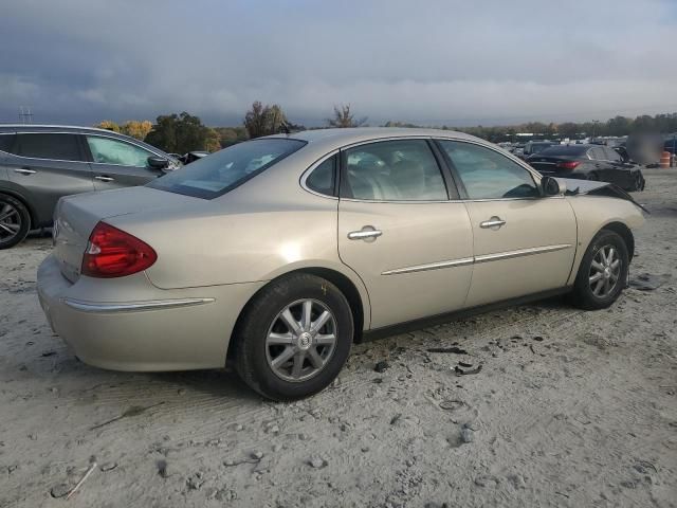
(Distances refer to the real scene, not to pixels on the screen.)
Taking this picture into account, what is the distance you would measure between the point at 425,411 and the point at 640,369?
157cm

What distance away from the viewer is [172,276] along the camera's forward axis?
9.27 ft

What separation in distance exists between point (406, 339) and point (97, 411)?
84.3 inches

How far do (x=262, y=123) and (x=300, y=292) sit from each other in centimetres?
2957

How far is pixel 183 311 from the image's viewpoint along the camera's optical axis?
2.88 meters

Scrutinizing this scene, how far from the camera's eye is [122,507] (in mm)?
2369

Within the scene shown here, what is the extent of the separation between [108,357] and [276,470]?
3.36 feet

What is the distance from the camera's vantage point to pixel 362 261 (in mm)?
3357

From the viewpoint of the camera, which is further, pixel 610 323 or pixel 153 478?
pixel 610 323

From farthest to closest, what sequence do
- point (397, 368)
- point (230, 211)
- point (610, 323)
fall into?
point (610, 323)
point (397, 368)
point (230, 211)

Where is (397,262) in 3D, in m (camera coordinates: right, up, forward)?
(0.36, -0.05, 3.51)

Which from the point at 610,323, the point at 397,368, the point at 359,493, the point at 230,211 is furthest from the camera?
the point at 610,323

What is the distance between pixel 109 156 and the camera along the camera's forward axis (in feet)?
27.6

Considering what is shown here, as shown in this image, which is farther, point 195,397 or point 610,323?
point 610,323

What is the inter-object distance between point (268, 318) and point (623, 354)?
100.0 inches

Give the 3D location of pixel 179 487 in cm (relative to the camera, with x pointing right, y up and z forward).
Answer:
(-69, -101, 250)

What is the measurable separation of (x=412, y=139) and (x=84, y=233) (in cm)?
215

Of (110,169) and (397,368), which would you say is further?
(110,169)

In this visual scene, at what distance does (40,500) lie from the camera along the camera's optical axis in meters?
2.40

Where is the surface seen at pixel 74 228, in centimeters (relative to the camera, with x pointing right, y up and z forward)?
(-144, 14, 313)

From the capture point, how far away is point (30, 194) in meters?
7.58

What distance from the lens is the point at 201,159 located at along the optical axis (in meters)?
4.22

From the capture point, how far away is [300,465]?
268 centimetres
